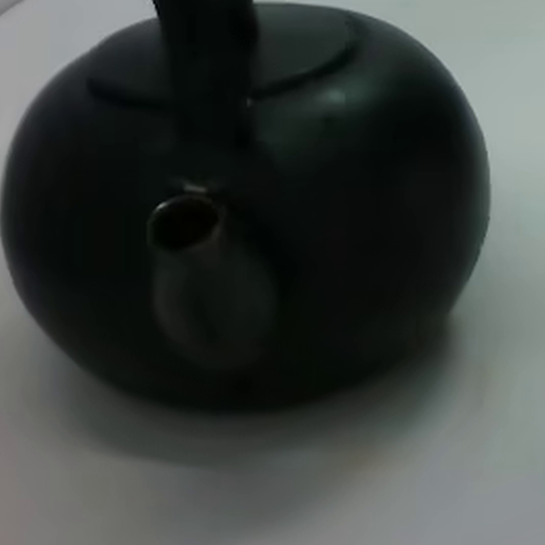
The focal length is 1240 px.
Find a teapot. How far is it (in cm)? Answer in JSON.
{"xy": [250, 192], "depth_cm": 28.6}
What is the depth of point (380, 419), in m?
0.320
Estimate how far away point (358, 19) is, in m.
0.340
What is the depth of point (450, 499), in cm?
28.9
